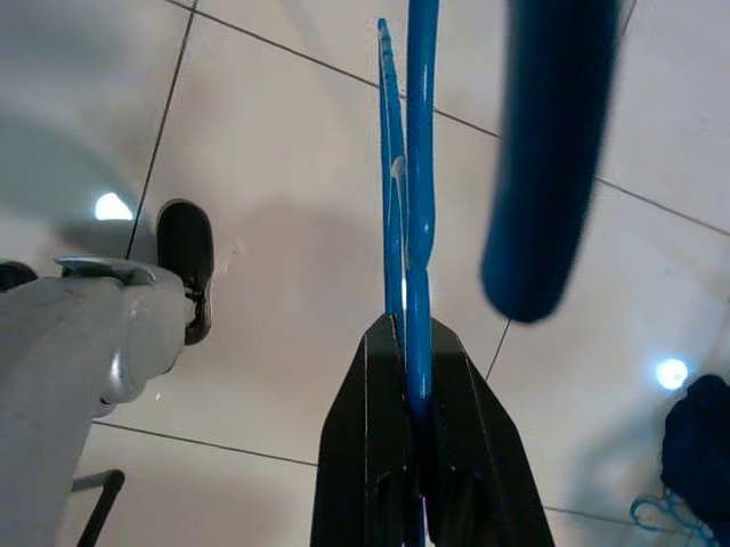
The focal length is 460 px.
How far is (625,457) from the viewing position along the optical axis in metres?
0.869

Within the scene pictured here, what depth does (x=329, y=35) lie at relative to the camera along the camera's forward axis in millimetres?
585

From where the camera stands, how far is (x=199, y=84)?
576mm

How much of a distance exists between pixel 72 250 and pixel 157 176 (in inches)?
5.85

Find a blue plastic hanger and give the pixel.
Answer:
[420, 172]

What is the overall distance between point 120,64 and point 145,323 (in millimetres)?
393

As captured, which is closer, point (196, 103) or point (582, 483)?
point (196, 103)

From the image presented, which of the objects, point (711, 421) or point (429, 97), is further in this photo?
point (711, 421)

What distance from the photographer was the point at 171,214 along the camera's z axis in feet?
1.949

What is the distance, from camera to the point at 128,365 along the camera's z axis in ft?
1.000

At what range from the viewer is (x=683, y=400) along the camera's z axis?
89.2 centimetres

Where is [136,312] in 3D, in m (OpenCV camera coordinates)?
(-0.160, 0.032, 0.317)

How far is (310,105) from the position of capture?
0.607 metres

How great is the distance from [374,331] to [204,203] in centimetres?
57.4

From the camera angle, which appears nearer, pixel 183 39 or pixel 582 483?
pixel 183 39

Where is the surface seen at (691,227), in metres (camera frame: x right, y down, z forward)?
(0.552, -0.067, 0.783)

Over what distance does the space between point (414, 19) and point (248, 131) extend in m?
0.559

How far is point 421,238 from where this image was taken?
0.240ft
